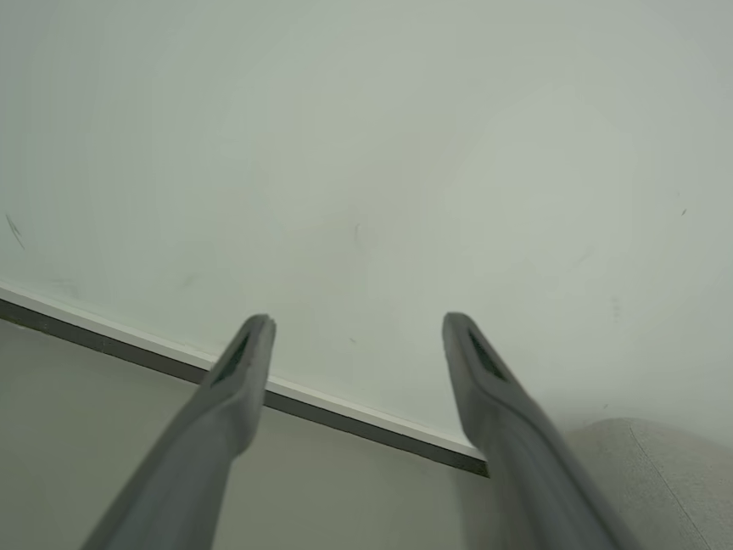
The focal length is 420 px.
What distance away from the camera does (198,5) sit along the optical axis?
43.0cm

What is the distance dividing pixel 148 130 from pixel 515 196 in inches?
18.73

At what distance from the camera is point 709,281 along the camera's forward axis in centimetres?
64.3

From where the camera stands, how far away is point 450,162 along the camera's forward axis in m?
0.533

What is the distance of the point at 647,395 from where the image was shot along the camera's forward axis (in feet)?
2.488

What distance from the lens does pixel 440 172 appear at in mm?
539

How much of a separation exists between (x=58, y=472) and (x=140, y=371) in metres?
0.189

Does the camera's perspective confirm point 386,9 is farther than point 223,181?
No

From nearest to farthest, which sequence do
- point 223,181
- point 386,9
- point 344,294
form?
point 386,9 < point 223,181 < point 344,294

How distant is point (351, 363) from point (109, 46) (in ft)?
1.792

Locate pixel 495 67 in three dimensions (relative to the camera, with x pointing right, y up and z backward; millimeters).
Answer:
(147, 240, -480)

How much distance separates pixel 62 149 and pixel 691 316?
0.944 metres

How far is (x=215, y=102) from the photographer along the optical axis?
480 mm

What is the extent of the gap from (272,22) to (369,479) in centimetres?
67.5

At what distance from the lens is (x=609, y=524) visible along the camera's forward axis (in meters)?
0.058

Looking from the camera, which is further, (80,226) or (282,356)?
(282,356)

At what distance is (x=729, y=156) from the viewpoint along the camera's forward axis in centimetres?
54.6

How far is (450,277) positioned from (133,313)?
48.4cm

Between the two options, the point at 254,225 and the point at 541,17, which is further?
the point at 254,225

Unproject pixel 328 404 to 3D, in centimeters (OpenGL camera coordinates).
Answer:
(-6.7, -22.4, -72.3)

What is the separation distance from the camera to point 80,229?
0.549 m

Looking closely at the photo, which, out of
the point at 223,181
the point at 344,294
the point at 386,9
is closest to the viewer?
the point at 386,9

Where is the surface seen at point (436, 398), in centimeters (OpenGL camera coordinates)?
(12.0, -21.6, -74.0)
